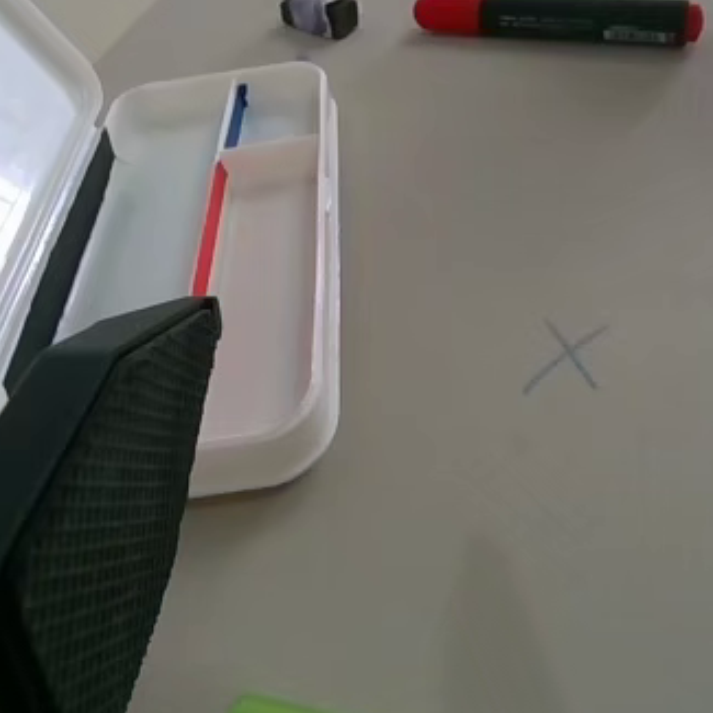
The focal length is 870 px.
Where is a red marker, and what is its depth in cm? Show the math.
Position in the image: (595, 20)
Edges: (415, 9), (702, 24)
Span in the image = sqrt((702 - 415)^2 + (24 - 9)^2) = 287 px
True span: about 12.8 cm
Depth = focal length * true span / span in the image = 870 * 12.8 / 287 = 38.8 cm
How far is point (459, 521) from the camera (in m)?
0.197
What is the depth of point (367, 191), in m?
0.304
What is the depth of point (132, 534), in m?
0.076
